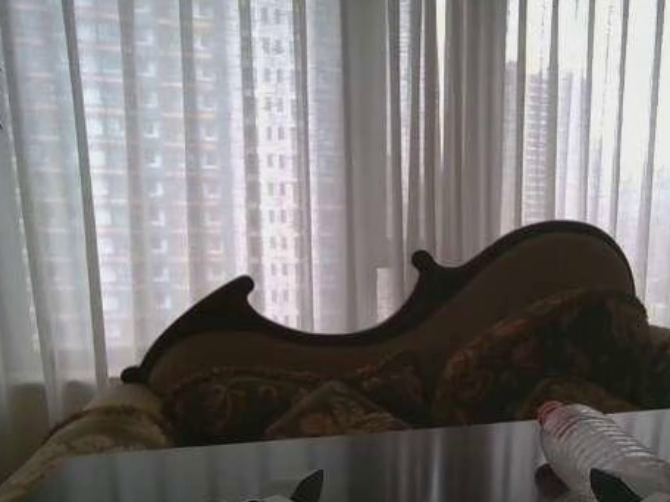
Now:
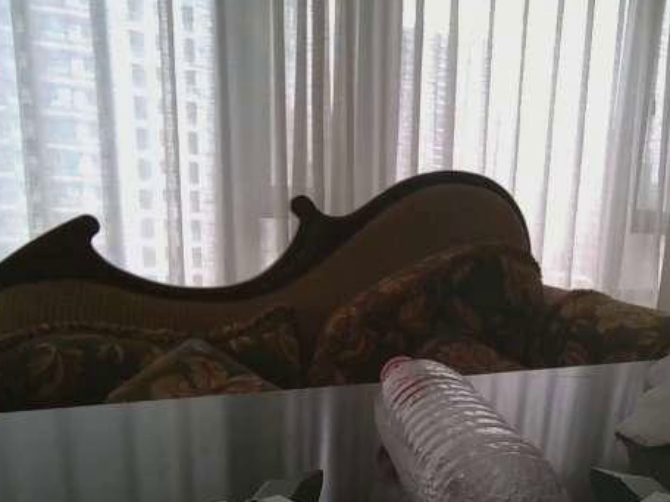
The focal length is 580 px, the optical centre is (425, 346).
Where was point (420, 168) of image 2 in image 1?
[524, 213]
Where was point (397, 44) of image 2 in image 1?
[500, 101]
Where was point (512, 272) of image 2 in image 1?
[618, 315]
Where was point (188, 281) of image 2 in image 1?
[317, 326]
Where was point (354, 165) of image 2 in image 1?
[463, 216]
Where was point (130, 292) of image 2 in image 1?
[279, 340]
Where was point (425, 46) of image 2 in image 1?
[526, 98]
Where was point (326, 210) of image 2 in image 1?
[439, 259]
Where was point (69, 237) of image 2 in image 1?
[232, 295]
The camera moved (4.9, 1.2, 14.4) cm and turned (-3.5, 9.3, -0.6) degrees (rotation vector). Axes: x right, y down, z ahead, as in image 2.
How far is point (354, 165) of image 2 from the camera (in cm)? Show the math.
Same point in image 1: (463, 216)
Lens distortion: small
With the camera's turn undone = (463, 216) rotated by (3.5, -9.3, 0.6) degrees = (370, 178)
Shift in x = 370 − 354 = 16 px
Pixels from centre = 370 − 425 = -55 px
Depth = (focal length × move right − pixels from centre × move ahead) ÷ shift = (580 × 4.9 − (-55) × 14.4) ÷ 16 = (2842 − (-792)) ÷ 16 = 3634 ÷ 16 = 227.1 cm
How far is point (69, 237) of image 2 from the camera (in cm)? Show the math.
Same point in image 1: (232, 295)
Lens distortion: small
With the camera's turn undone = (232, 295) rotated by (3.5, -9.3, 0.6) degrees = (119, 251)
Shift in x = 119 − 69 = 50 px
Pixels from centre = 119 − 425 = -306 px
Depth = (focal length × move right − pixels from centre × move ahead) ÷ shift = (580 × 4.9 − (-306) × 14.4) ÷ 50 = (2842 − (-4406.4)) ÷ 50 = 7248.4 ÷ 50 = 145.0 cm
